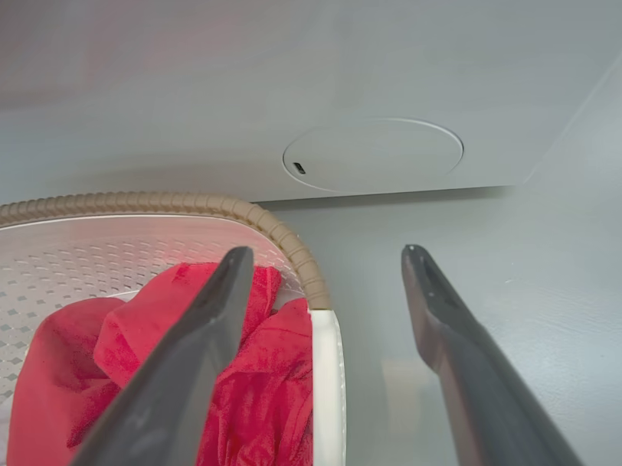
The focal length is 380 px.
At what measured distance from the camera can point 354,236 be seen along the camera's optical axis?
1.045ft

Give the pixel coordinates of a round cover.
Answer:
(374, 153)

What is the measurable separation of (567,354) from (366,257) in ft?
0.526

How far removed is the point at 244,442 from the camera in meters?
0.205

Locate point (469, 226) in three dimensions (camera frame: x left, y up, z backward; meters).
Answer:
(-0.127, 0.006, -0.291)

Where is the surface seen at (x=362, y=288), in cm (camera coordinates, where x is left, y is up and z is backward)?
(-4.2, -4.5, -29.9)

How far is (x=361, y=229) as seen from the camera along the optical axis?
31.9cm

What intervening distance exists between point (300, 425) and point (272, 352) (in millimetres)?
44

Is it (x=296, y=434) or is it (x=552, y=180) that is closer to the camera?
(x=296, y=434)

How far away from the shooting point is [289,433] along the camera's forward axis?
210mm

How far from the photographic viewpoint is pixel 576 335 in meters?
0.240

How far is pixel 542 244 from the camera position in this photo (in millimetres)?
267

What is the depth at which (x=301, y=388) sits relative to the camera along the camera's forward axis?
8.47 inches

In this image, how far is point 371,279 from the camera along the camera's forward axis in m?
0.301

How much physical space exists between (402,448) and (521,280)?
0.148 meters

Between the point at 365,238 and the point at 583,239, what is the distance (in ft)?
0.539
